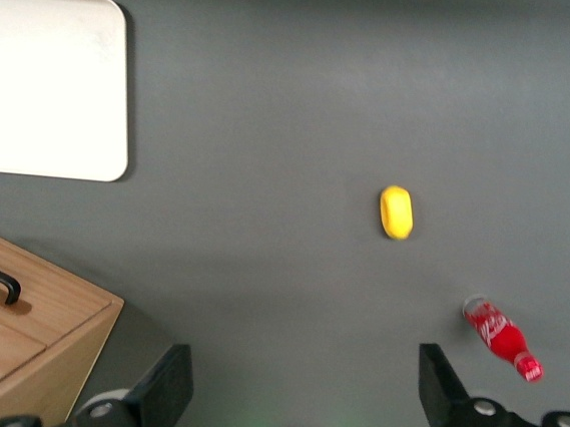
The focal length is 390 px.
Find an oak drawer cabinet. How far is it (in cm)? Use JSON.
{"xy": [40, 329], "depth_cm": 49.8}
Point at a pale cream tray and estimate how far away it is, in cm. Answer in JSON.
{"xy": [60, 78], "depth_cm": 57.6}
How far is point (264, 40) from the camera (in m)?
0.570
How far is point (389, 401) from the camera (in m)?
0.691
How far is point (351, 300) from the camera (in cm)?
65.2
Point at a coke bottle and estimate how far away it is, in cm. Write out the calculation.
Position in the image: (500, 337)
Opposite edges: (491, 351), (517, 326)
Size in the image = sqrt((517 - 491)^2 + (351 - 326)^2) = 36 px
Physical size ≈ 5.2 cm
Distance from the camera = focal length * physical size / size in the image = 390 * 5.2 / 36 = 56.3 cm
